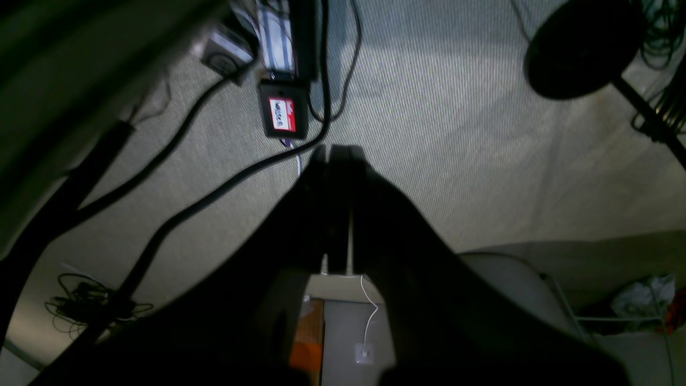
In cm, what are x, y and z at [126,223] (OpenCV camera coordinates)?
(-78.0, 10.9, 105.1)

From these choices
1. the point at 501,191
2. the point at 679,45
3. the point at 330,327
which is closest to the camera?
the point at 679,45

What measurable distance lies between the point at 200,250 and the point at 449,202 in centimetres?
93.3

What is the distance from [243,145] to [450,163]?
22.59 inches

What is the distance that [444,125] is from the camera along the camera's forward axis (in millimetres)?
726

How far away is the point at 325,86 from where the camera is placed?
66.5 centimetres

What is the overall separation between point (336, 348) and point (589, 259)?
3.405 feet

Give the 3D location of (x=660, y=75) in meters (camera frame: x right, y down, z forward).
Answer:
(0.689, -0.257, 0.624)

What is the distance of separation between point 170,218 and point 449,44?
1003 mm

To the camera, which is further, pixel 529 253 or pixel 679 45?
pixel 529 253

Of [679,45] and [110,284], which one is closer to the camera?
[679,45]

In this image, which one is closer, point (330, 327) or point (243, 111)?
point (243, 111)

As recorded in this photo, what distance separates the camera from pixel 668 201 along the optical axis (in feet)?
2.897

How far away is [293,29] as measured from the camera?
537mm

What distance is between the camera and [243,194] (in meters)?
0.935

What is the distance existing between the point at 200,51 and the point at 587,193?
1.096 m

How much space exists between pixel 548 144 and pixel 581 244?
51.8 centimetres

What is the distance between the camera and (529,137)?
744 millimetres

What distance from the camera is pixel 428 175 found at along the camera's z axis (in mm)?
836

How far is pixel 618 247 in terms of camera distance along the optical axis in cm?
104.7

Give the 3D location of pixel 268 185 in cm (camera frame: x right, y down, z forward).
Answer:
(-23.1, -2.5, 90.5)

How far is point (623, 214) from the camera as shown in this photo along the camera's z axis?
928 mm

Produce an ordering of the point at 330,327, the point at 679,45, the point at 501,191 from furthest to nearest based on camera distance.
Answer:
the point at 330,327, the point at 501,191, the point at 679,45
